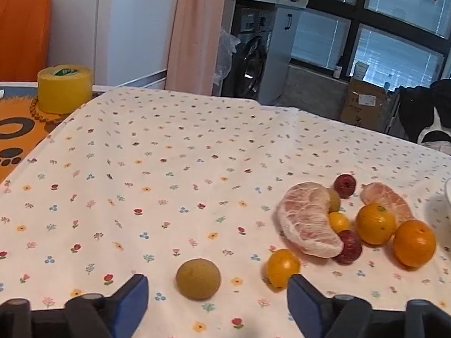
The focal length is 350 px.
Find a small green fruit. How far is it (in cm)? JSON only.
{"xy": [198, 278], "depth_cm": 18.4}
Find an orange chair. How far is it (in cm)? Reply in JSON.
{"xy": [2, 30], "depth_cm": 76.7}
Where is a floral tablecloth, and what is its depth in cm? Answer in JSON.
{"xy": [154, 169], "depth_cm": 28.6}
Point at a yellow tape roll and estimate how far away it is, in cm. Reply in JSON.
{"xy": [65, 89], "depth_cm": 35.9}
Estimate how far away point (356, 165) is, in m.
0.35
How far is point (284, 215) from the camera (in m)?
0.24
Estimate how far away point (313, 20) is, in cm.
249.8
